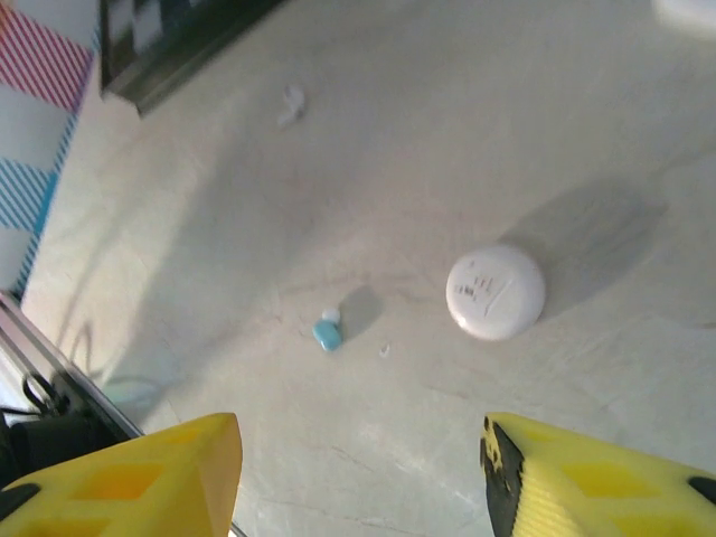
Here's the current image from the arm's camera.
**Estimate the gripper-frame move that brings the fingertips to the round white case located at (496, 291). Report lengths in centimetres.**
Move 6.9 cm right, 3.3 cm down and 12.2 cm forward.

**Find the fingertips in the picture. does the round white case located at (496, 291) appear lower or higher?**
The round white case located at (496, 291) is higher in the picture.

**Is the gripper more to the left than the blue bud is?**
No.

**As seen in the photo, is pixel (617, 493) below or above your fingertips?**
Pixel (617, 493) appears below the fingertips in the photo.

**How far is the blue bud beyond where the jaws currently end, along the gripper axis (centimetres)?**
16.6 cm forward.

